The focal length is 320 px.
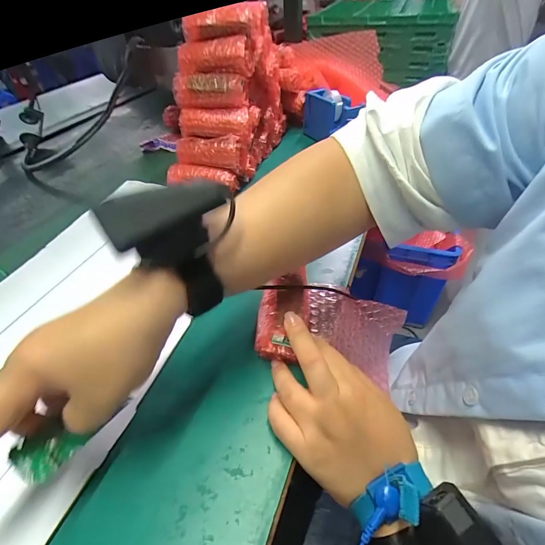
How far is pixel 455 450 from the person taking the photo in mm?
238

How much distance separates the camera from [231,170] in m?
0.477

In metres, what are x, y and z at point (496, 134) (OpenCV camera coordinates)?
(0.138, -0.085, 0.195)

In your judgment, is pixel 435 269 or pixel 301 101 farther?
pixel 435 269

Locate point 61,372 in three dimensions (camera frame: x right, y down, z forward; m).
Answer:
(-0.112, 0.053, 0.169)

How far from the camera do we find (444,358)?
0.238 m

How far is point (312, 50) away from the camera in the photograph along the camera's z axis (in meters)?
0.714

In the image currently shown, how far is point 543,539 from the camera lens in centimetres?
14.6

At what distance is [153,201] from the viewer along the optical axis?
0.174m

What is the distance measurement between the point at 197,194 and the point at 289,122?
0.589 metres

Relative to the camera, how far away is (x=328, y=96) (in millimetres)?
582

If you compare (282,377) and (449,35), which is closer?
(282,377)

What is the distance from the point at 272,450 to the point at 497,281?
0.632 feet

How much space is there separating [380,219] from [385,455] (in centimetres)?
17.6

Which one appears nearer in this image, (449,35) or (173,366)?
(173,366)

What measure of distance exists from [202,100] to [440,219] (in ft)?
1.262

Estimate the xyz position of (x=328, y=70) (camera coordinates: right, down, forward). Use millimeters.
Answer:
(126, -451, 708)

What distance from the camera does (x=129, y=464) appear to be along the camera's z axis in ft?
0.758

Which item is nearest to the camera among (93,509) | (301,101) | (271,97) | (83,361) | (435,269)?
(83,361)

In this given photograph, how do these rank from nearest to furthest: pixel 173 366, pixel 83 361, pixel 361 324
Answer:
pixel 83 361
pixel 173 366
pixel 361 324

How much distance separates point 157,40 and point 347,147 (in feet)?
2.002

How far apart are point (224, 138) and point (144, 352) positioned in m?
0.366

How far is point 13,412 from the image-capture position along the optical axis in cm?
16.7
